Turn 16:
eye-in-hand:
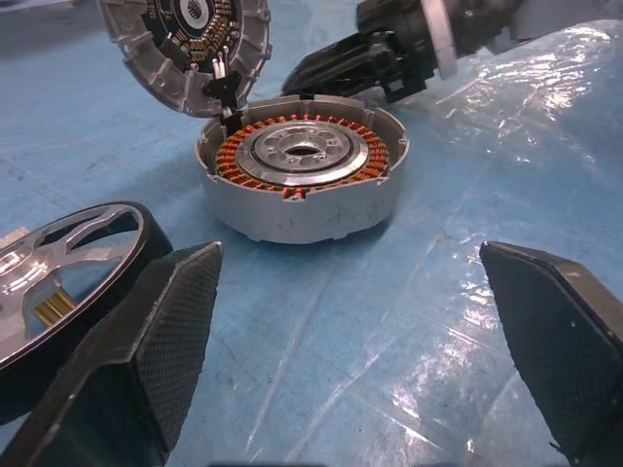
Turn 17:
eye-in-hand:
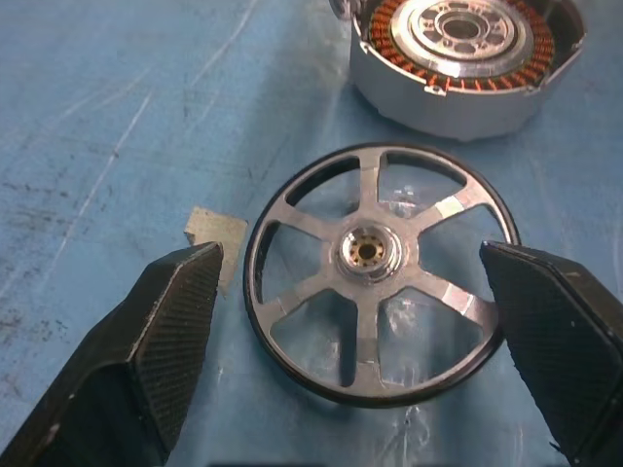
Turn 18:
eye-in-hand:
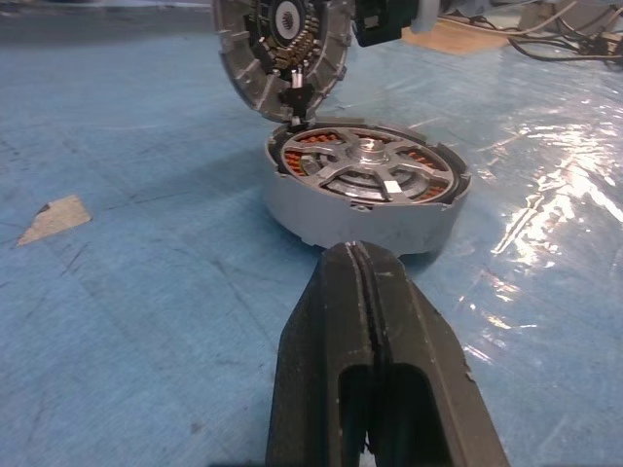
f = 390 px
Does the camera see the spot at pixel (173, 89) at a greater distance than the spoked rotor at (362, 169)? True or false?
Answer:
true
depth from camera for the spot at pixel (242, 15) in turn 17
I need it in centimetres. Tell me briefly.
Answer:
About 21.0 centimeters from the camera.
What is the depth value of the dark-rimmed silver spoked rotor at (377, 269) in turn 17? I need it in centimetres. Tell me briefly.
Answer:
Looks like 10.8 centimeters.
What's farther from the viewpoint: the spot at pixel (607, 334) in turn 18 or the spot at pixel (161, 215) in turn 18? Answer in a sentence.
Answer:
The spot at pixel (161, 215) in turn 18 is further.
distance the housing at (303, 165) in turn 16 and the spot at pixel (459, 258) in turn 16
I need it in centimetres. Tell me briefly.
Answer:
About 7.5 centimeters, straight-line.
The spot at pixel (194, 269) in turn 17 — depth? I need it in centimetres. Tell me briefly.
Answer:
About 8.3 centimeters from the camera.
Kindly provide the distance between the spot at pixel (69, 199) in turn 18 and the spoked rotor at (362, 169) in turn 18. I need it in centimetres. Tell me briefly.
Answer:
13.6 centimeters or so.
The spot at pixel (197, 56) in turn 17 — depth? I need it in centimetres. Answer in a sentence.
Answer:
The camera is 19.6 centimeters from the spot at pixel (197, 56) in turn 17.
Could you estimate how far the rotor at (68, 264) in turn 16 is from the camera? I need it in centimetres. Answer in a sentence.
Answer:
The depth is 11.5 centimeters.
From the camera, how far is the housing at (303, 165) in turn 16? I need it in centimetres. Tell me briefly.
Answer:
About 16.3 centimeters from the camera.
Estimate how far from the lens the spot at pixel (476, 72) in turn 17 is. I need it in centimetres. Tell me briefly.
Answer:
Estimated at 14.8 centimeters.
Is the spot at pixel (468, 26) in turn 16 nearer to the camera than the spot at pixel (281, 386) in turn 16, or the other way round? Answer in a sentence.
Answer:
The spot at pixel (281, 386) in turn 16 is nearer.
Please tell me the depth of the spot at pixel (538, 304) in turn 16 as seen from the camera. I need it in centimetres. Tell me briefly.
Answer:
Roughly 7.8 centimeters from the viewpoint.
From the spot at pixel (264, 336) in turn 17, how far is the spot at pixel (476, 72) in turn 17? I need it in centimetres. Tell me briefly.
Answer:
Close to 12.7 centimeters.
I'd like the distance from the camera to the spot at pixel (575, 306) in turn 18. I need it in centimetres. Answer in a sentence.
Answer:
The depth is 15.5 centimeters.
